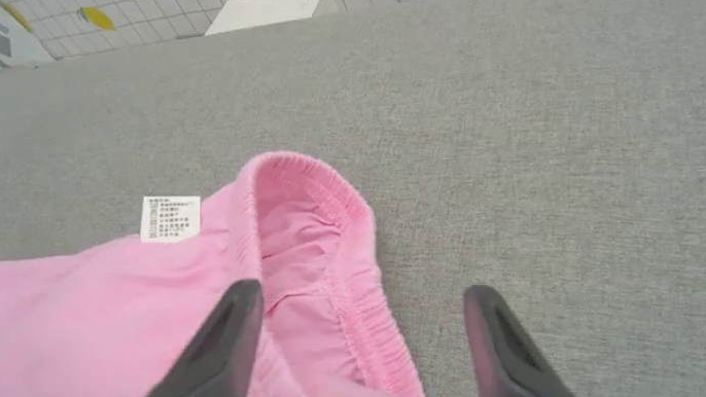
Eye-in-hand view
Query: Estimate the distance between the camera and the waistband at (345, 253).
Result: Approximately 210 mm.
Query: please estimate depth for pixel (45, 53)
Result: It's roughly 1168 mm from the lens.
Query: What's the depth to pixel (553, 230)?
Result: It's 199 mm away.
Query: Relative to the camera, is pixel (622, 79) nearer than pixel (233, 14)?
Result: Yes
